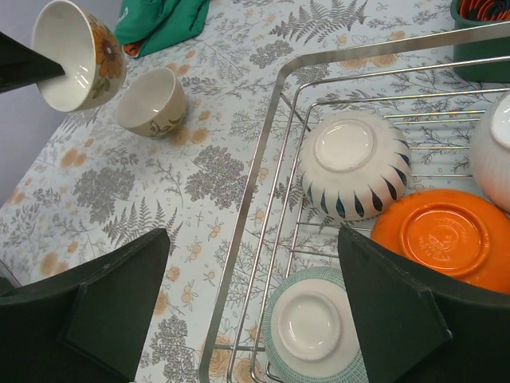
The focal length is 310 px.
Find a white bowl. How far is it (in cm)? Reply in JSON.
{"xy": [355, 155], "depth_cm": 27.3}
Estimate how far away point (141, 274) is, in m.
0.114
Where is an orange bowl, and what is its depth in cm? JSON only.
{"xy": [450, 231], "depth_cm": 21.6}
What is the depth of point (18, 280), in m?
0.531
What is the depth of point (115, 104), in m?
0.635
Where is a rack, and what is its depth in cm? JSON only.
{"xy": [468, 117], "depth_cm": 32.5}
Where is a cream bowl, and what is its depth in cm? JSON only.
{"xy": [144, 111], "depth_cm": 53.5}
